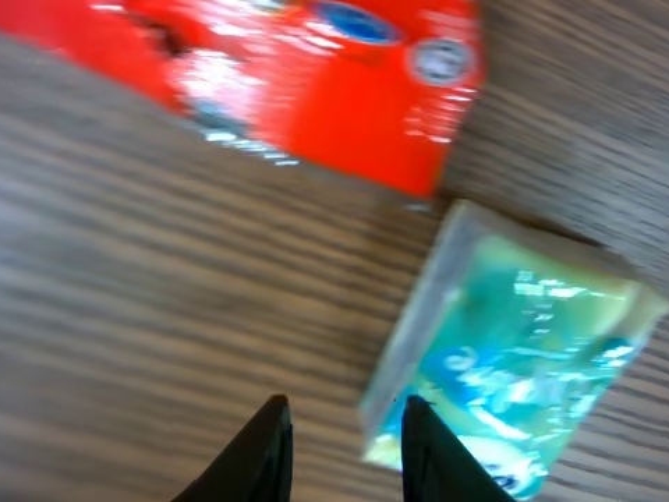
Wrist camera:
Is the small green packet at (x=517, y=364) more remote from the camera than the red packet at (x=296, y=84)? yes
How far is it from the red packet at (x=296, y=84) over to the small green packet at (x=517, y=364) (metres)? 0.078 m
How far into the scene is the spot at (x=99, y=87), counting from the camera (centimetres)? 10.7 cm
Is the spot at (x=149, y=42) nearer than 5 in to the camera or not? yes
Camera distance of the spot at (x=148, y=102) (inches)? 4.3 in
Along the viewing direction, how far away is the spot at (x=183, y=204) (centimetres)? 11.8 cm
